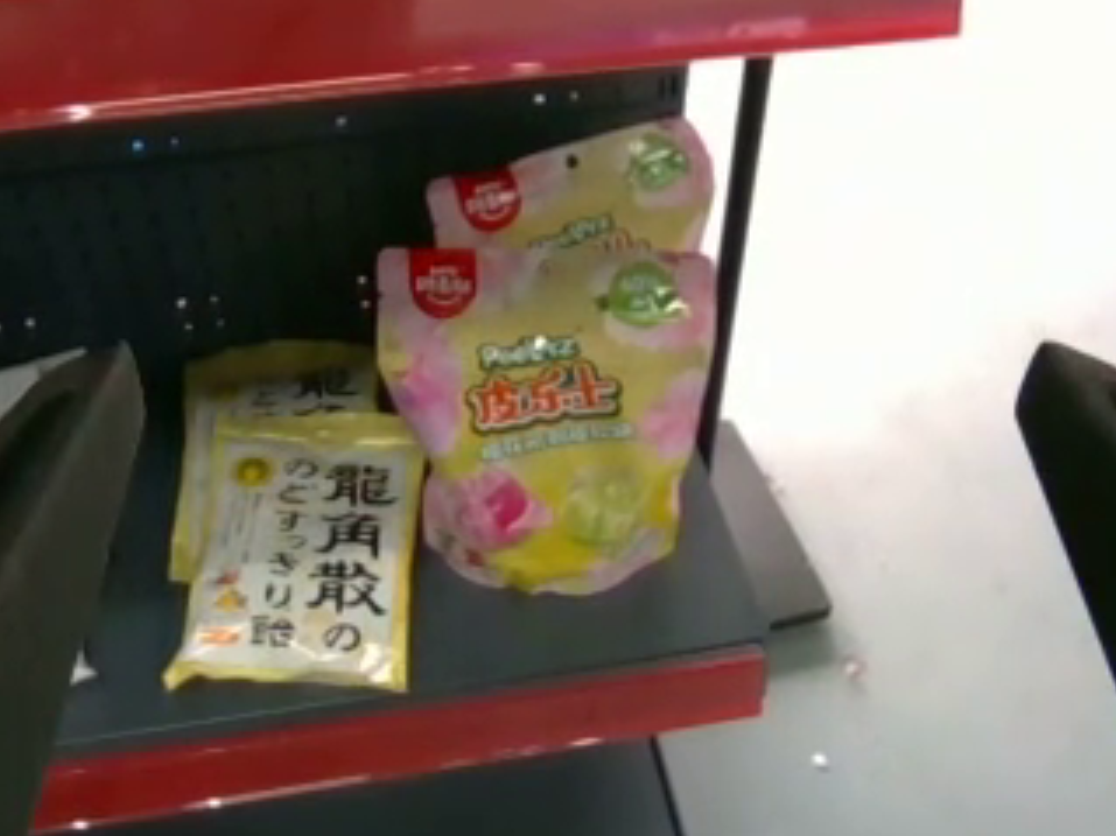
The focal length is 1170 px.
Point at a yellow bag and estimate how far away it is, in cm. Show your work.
Location: (299, 596)
Endpoints: (203, 545), (409, 560)
Apparent span = √((409 - 203)² + (560 - 545)²) = 207 px
Real span ≈ 11.8 cm
Distance = focal length · real span / apparent span = 1170 · 11.8 / 207 = 66.7 cm
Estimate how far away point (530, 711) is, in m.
0.635
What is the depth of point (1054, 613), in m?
1.336
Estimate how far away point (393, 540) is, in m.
0.673
